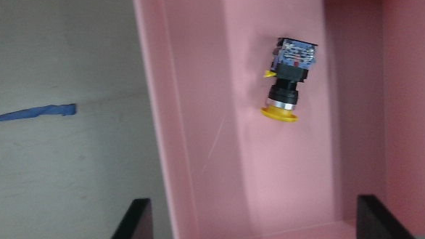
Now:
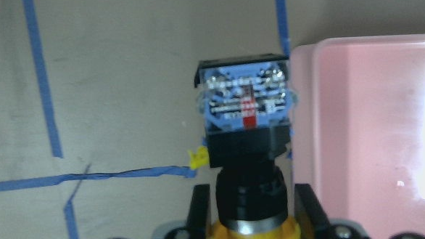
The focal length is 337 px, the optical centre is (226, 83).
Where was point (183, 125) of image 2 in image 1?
[53, 61]
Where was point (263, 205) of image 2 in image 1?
moved
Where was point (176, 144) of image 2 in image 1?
[49, 81]
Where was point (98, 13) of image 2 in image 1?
out of view
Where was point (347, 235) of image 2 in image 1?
on the gripper
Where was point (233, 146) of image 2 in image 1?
moved
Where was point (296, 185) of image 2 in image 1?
on the gripper
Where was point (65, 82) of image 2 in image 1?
out of view
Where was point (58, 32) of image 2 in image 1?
out of view
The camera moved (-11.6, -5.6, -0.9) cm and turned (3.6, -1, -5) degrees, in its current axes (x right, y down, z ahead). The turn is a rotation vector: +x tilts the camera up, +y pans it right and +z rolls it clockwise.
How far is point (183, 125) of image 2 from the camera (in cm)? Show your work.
Same point in image 1: (53, 61)
Lens distortion: small
With the camera's turn undone = (53, 61) rotated by (-3.6, 1, 5) degrees = (63, 68)
Shift in x = 63 - 183 = -120 px
Pixels from centre = 63 - 226 = -163 px
Depth = (focal length * move right - pixels from centre * move ahead) / shift = (337 * (-11.6) - (-163) * (-0.9)) / (-120) = (-3909.2 - 146.7) / (-120) = -4055.9 / (-120) = 33.8 cm
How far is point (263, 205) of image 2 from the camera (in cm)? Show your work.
Same point in image 1: it moved, so can't triangulate
Depth ≈ 13.0 cm
